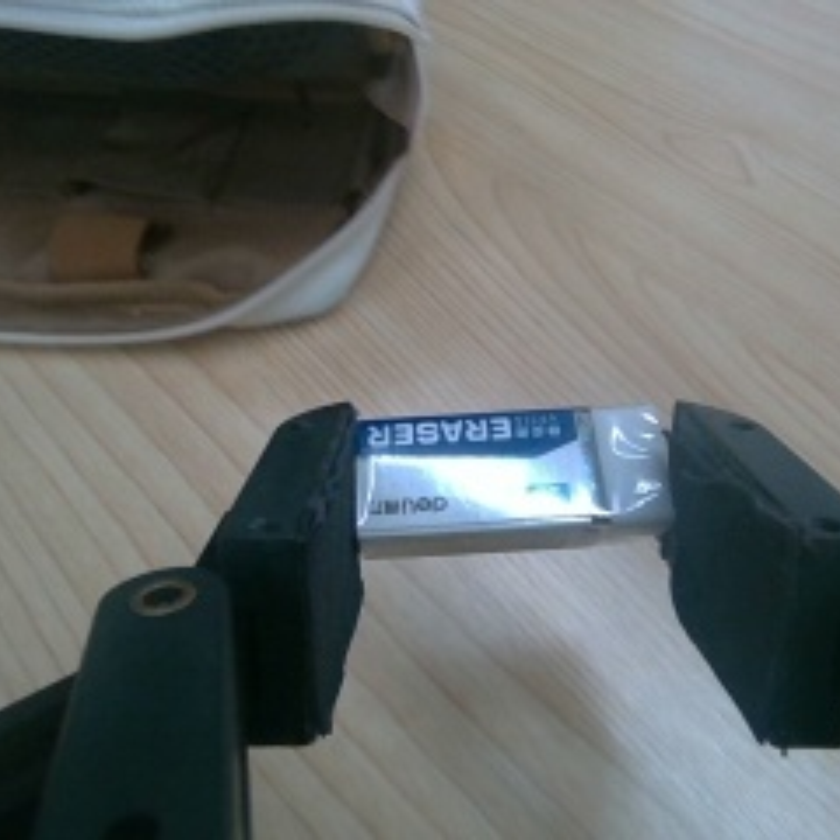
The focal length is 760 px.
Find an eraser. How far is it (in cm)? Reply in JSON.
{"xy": [502, 481], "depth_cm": 9.0}
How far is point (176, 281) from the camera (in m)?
0.197
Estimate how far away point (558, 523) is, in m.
0.088
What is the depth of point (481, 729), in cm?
14.7
